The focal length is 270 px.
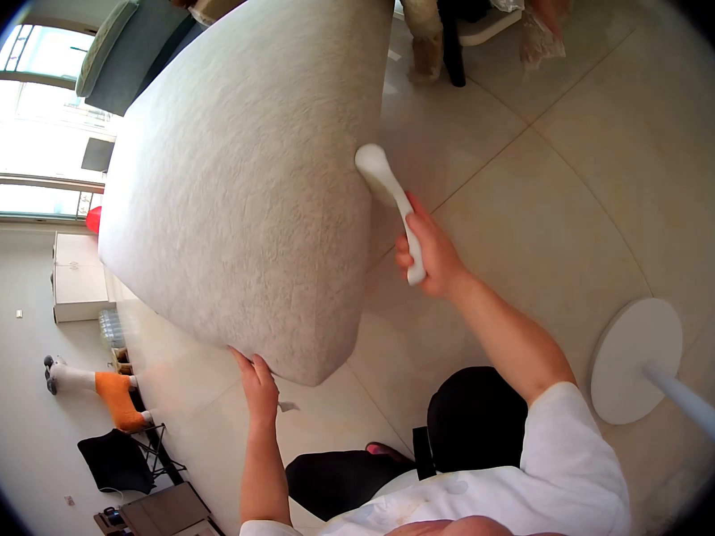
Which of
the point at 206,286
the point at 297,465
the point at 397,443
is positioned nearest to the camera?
the point at 206,286

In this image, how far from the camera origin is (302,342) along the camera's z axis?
367mm

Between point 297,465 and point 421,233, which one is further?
point 297,465

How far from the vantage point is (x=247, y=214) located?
0.355 metres

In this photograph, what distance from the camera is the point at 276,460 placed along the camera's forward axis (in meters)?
0.349

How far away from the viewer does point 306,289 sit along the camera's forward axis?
1.157ft

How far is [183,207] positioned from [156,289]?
0.216 meters

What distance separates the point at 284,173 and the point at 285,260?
0.372ft

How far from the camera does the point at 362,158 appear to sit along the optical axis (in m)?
0.345

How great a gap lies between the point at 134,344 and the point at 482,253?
8.526ft

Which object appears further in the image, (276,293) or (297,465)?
(297,465)

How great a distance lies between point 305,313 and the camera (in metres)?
0.358

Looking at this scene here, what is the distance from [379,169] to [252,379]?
1.205 feet

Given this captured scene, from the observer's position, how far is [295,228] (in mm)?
340

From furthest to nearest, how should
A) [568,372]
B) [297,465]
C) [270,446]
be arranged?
[297,465]
[270,446]
[568,372]

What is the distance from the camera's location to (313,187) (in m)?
0.334

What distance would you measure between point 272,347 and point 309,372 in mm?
65

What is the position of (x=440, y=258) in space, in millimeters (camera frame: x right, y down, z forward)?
(105, -12, 333)

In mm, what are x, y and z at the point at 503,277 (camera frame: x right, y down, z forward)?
(363, 23, 610)

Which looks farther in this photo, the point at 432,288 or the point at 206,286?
the point at 206,286

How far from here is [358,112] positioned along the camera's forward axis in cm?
34.5

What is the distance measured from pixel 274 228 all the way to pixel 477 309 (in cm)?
28.0

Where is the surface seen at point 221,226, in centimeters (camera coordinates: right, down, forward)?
(-20.6, -6.3, 37.7)
